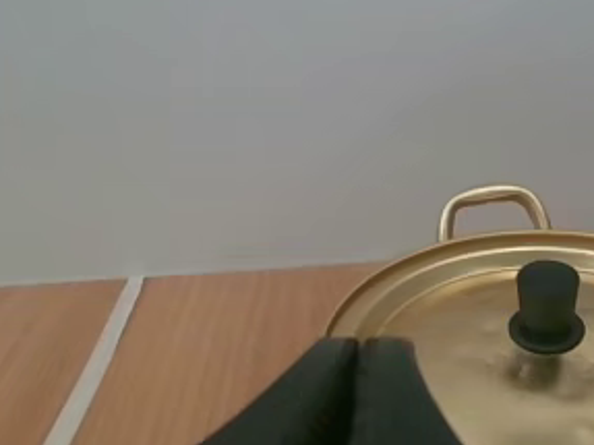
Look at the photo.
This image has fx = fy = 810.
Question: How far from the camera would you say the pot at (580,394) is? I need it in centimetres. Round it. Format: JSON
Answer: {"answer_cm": 26}

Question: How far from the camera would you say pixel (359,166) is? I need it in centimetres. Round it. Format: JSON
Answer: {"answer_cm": 48}

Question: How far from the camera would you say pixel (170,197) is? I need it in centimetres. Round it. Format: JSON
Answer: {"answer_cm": 50}

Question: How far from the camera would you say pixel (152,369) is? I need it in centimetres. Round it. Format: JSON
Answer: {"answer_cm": 43}

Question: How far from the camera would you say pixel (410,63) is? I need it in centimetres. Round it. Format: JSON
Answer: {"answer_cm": 45}

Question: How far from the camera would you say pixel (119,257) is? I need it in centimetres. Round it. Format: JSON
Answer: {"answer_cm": 52}

